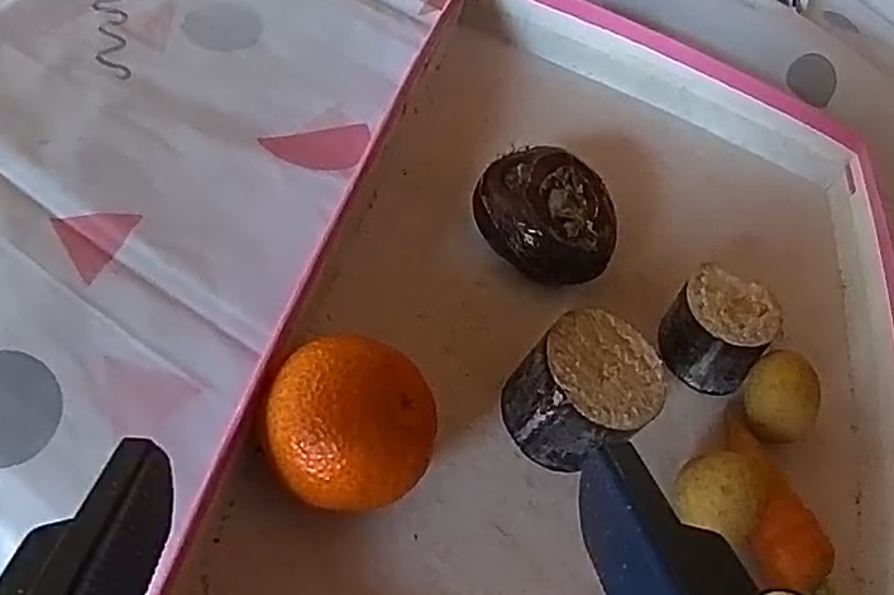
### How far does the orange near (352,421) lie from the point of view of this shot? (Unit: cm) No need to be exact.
The camera is separated from the orange near (352,421) by 15 cm.

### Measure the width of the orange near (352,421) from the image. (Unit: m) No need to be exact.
Edge to edge, the orange near (352,421) spans 0.04 m.

